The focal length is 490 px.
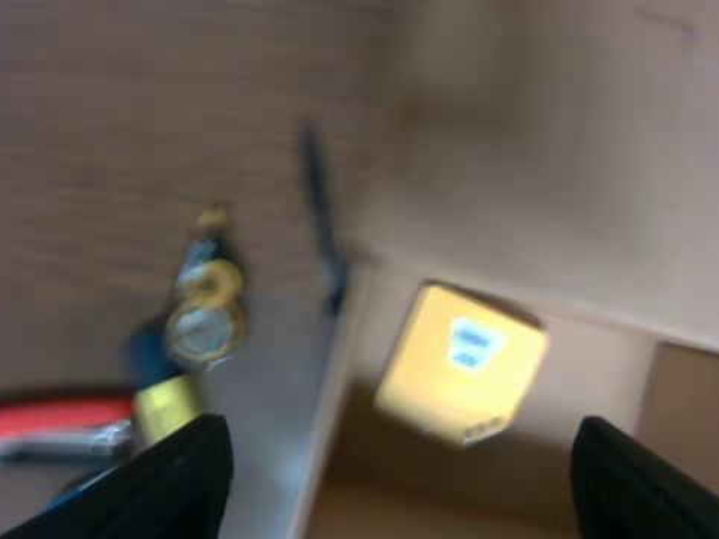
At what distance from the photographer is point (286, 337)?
1.016ft

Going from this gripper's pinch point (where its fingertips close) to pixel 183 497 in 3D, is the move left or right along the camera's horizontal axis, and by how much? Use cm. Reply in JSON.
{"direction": "left", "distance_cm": 3.5}

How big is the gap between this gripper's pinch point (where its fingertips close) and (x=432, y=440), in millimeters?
222

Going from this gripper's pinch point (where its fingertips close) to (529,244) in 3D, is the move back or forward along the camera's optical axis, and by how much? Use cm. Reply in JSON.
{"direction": "forward", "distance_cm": 10.3}

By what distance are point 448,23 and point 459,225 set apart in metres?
0.085

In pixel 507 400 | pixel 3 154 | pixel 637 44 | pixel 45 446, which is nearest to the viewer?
pixel 637 44

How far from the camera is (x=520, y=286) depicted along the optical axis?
199mm

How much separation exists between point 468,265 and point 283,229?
14.6cm

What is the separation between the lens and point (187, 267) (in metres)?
0.314

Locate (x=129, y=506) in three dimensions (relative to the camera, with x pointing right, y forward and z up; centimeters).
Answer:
(-3.0, 6.6, -3.1)

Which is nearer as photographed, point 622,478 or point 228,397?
point 622,478

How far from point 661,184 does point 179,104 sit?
28.0cm

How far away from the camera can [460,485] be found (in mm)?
299

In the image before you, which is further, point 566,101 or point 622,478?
point 566,101

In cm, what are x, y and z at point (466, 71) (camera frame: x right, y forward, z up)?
(4.5, 19.9, 8.3)

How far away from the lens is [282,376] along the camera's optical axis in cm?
30.9

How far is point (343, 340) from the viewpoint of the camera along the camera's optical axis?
0.307 m

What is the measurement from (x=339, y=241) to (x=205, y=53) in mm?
148

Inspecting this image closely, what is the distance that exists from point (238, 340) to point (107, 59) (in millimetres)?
199

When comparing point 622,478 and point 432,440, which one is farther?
point 432,440

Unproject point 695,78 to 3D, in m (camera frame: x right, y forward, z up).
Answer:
(0.140, 0.190, 0.080)

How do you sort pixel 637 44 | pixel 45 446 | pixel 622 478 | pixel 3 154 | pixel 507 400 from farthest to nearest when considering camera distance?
pixel 3 154
pixel 45 446
pixel 507 400
pixel 637 44
pixel 622 478

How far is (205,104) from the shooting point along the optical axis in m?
0.316

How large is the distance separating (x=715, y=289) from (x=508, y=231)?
9.1cm

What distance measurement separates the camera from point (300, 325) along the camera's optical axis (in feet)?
1.014

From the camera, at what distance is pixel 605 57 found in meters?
0.194

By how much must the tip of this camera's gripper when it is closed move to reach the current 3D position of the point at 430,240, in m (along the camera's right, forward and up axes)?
(0.023, 0.106, 0.046)
